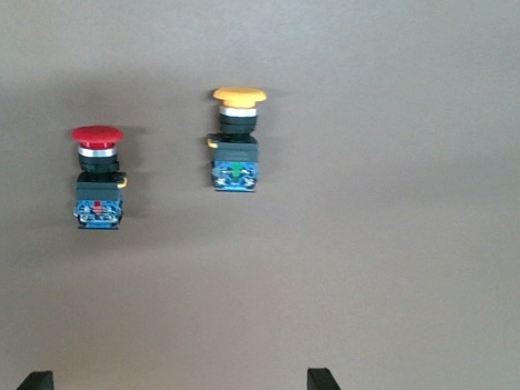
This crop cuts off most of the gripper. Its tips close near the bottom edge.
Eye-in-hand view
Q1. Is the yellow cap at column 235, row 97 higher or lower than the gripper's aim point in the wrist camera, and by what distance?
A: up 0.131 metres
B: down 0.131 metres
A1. A: up 0.131 metres

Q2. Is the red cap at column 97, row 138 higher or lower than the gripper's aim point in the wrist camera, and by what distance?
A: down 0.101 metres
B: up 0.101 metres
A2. B: up 0.101 metres

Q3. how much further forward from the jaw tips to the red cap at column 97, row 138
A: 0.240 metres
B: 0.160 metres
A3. B: 0.160 metres

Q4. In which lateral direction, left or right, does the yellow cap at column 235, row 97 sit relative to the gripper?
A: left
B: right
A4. B: right

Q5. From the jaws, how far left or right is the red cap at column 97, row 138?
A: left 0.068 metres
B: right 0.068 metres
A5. A: left 0.068 metres

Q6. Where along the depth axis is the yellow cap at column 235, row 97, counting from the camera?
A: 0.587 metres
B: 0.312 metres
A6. B: 0.312 metres

